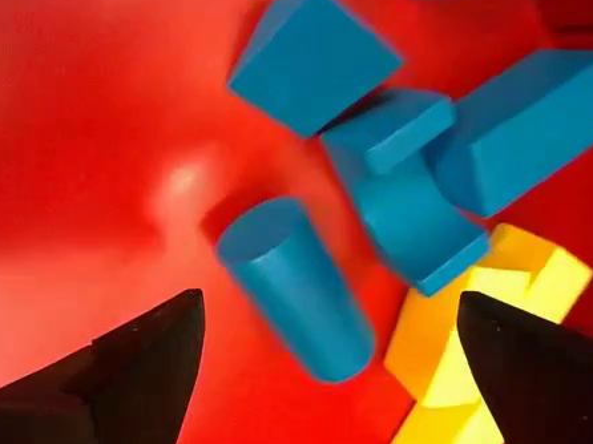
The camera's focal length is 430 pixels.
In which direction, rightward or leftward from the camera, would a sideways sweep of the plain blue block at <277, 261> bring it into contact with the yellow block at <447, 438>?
rightward
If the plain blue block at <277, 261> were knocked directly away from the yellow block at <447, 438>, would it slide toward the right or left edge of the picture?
left
